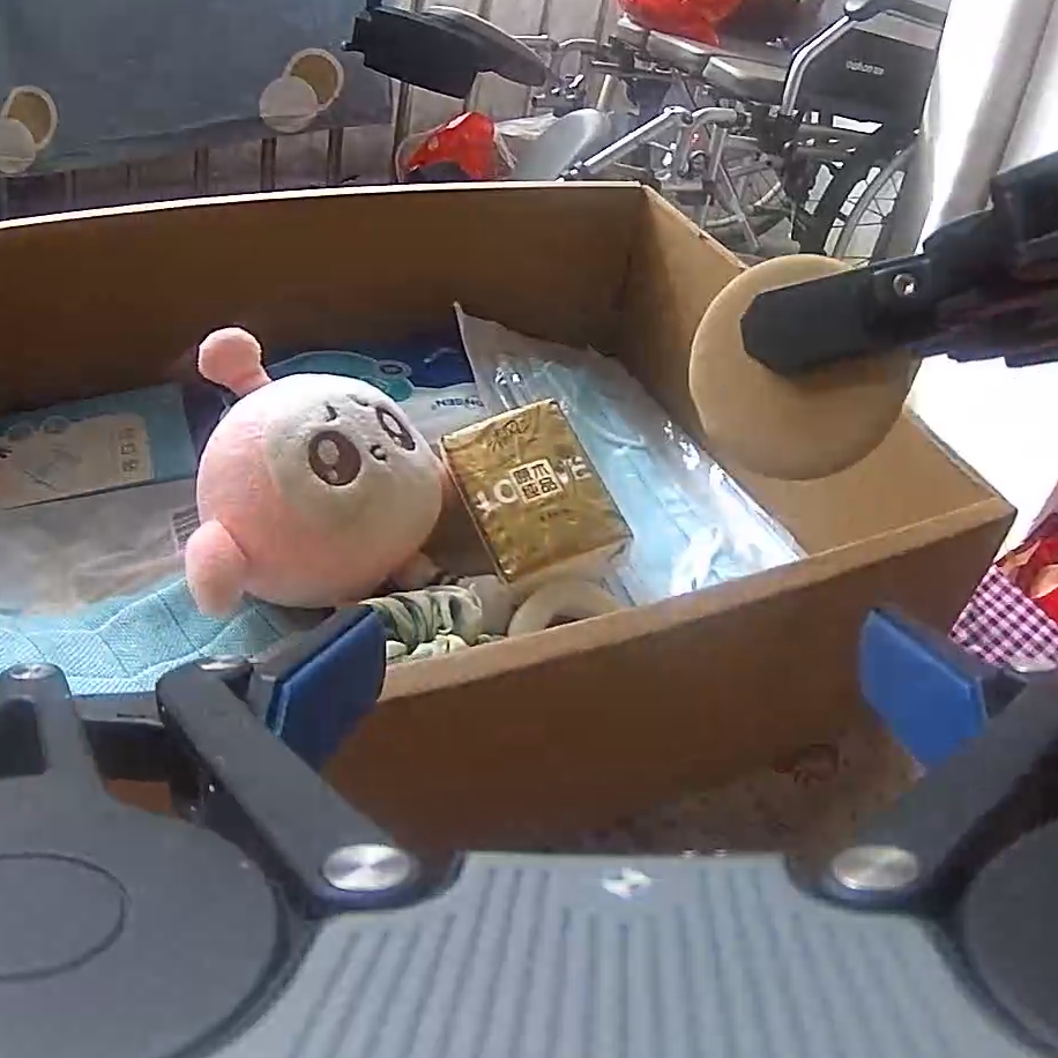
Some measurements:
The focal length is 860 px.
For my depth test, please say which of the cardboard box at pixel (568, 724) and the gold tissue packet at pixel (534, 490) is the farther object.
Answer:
the gold tissue packet
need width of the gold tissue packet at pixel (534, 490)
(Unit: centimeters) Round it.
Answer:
5 cm
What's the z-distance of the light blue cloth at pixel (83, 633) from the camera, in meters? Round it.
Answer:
0.24 m
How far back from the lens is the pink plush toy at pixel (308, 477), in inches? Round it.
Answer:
11 in
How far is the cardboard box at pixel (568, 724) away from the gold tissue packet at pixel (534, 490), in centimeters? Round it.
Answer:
12 cm
